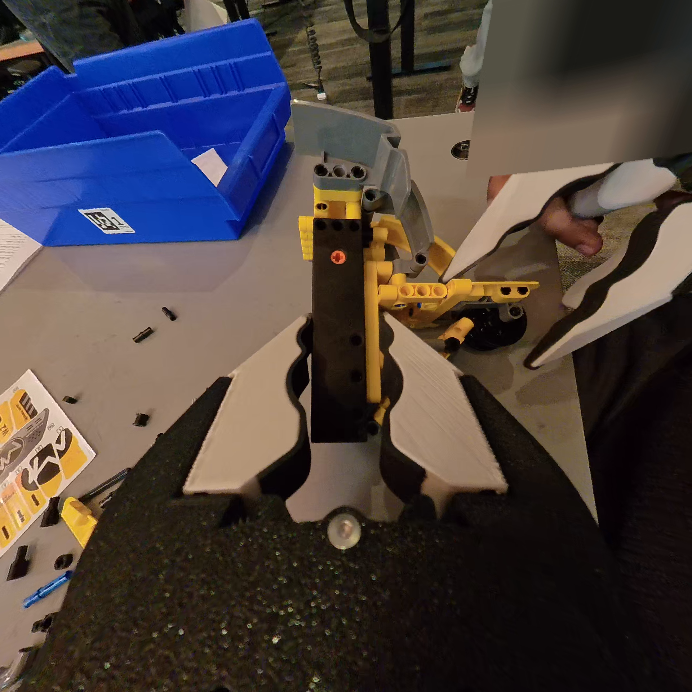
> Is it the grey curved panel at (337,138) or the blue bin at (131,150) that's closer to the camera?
Going with the grey curved panel.
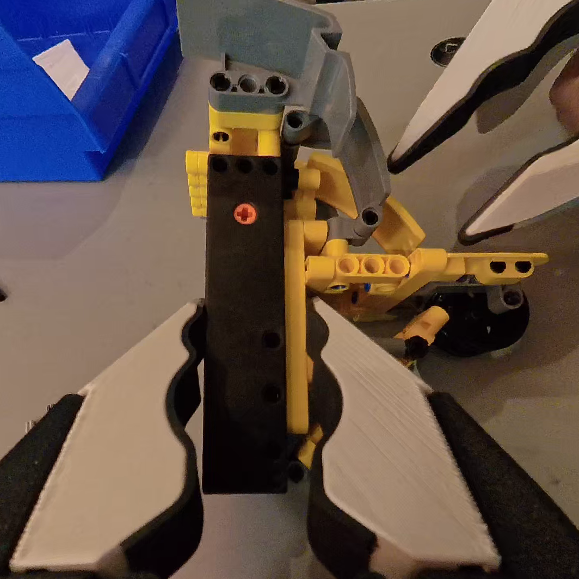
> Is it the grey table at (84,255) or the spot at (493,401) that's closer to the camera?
Going with the spot at (493,401).
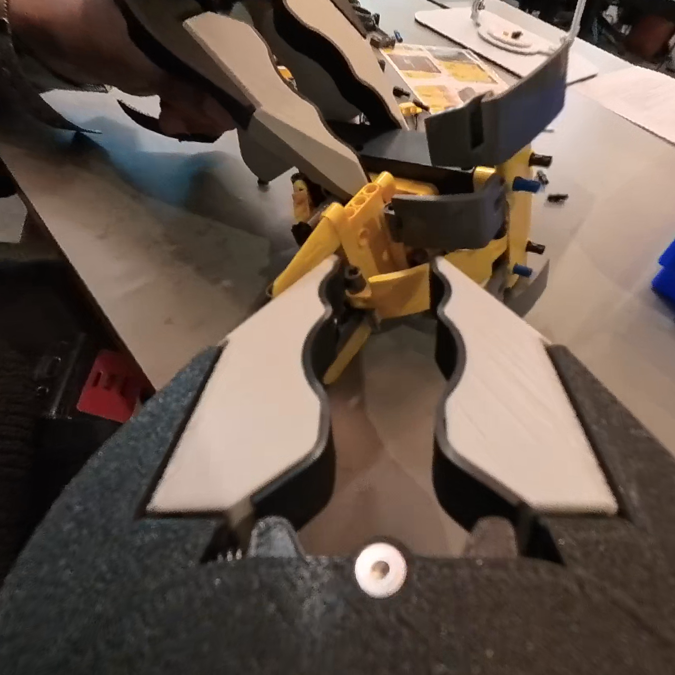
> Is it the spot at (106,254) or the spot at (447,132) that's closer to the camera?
Going with the spot at (447,132).
